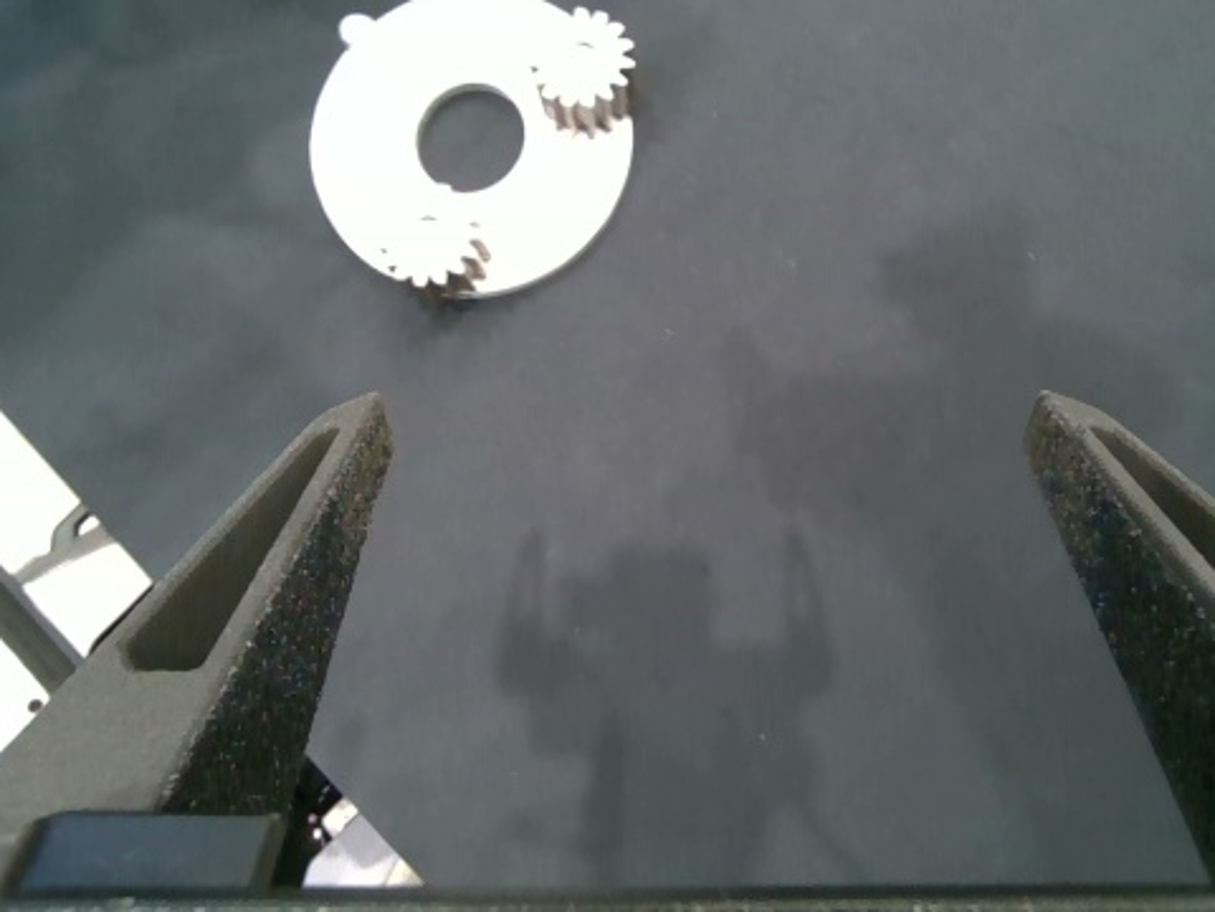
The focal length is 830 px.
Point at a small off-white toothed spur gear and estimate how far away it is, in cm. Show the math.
Position in the image: (583, 62)
Edges: (538, 63), (628, 77)
Size in the image = √((628 - 538)² + (77 - 63)²) = 91 px
Real size ≈ 3.8 cm
Depth = focal length · real size / size in the image = 830 · 3.8 / 91 = 34.7 cm
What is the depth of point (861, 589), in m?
0.33
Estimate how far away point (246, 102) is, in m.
0.37
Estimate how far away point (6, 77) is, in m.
0.38
